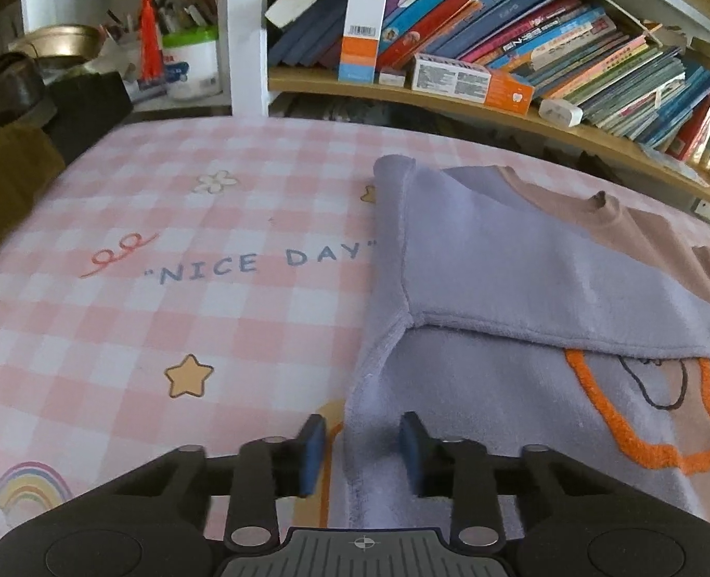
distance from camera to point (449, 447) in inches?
3.9 inches
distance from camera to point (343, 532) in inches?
2.3 inches
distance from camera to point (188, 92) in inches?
17.7 inches
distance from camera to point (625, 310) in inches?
8.4 inches
